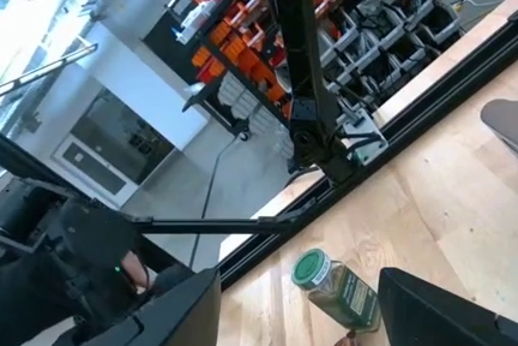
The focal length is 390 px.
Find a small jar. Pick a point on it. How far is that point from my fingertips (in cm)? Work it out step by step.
Where the fingertips would meet: at (298, 282), depth ≈ 10.9 cm
Small jar: at (339, 292), depth ≈ 39.7 cm
Forward = object depth - fingertip depth = 39.7 - 10.9 = 28.8 cm
Right of the fingertips ≈ 7.0 cm
Down from the fingertips ≈ 5.9 cm
Distance = √(forward² + right² + down²) = √(28.8² + 7.0² + 5.9²) = 30.2 cm
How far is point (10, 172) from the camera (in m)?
0.619
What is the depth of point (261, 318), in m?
0.604
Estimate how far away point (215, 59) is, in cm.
259.5
